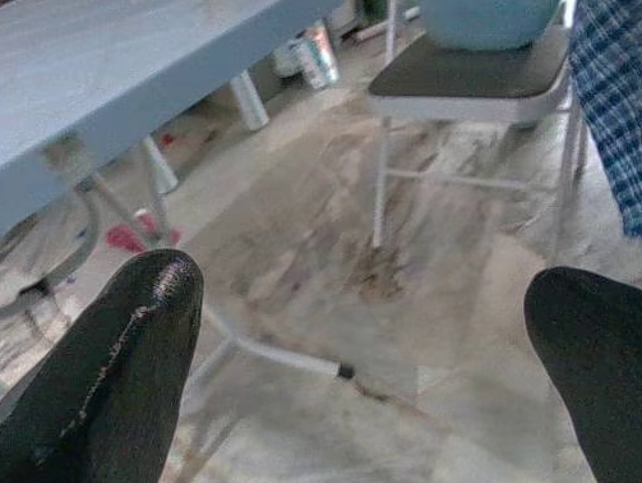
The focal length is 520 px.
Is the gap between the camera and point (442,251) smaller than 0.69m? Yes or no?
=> No
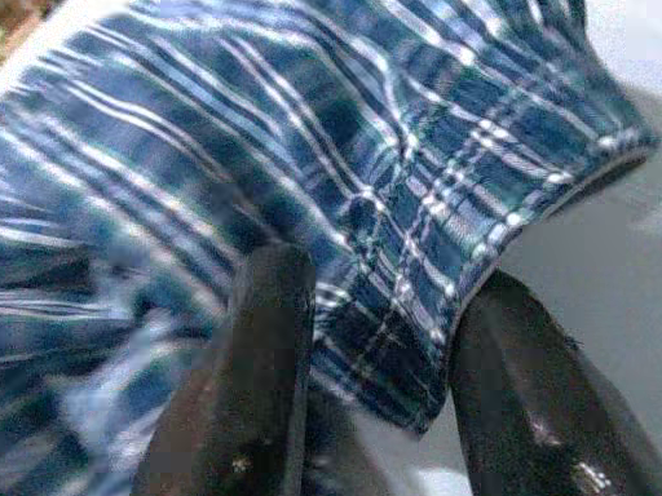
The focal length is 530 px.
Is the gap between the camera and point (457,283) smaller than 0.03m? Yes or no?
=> No
